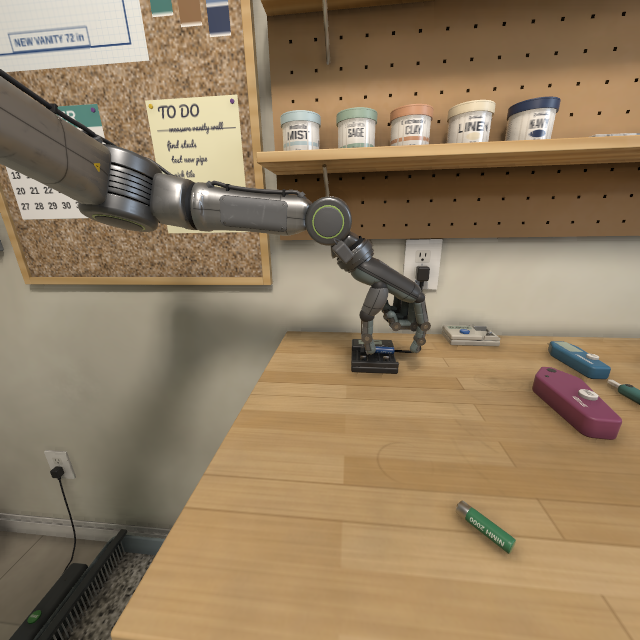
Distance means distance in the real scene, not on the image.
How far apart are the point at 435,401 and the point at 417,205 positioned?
0.43 m

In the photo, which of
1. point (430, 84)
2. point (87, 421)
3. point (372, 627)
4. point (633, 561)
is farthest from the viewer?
point (87, 421)

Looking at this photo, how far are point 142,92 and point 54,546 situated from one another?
1.60 m

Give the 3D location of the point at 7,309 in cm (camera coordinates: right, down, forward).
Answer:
(-92.9, -3.1, 86.5)

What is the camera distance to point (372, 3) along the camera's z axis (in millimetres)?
539

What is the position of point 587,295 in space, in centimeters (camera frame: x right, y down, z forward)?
(63.1, -5.8, 68.7)

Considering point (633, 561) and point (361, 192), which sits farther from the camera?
point (361, 192)

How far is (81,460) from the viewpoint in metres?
1.04

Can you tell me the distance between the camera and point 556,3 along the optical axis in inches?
20.48

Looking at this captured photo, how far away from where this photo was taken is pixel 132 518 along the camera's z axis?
3.634ft

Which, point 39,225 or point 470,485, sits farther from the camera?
point 39,225

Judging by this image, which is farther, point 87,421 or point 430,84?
point 87,421

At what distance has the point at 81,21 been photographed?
0.60m

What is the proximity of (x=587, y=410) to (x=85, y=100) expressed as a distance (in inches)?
43.70

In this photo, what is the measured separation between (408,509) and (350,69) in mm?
751

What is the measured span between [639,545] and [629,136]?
562 millimetres

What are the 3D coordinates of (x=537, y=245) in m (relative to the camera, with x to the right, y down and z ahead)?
(0.496, -0.170, 0.663)

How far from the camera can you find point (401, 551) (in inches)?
10.22

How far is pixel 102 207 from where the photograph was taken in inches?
16.06

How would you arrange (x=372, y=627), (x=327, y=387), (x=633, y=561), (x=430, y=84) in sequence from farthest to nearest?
(x=430, y=84)
(x=327, y=387)
(x=633, y=561)
(x=372, y=627)

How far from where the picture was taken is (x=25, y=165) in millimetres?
314

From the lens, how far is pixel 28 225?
2.496 ft

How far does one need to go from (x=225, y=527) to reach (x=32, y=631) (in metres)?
1.03
